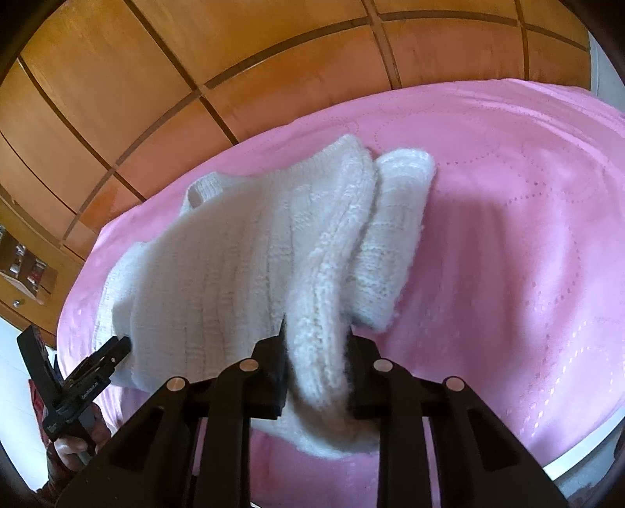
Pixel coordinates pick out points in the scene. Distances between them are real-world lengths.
line length pixel x=373, y=235 to pixel x=209, y=278:
138 mm.
range to the sleeve @ x=395, y=231:
151 mm.
pixel x=368, y=143 z-depth:
290 mm.
depth of pixel x=400, y=182:
178 mm.
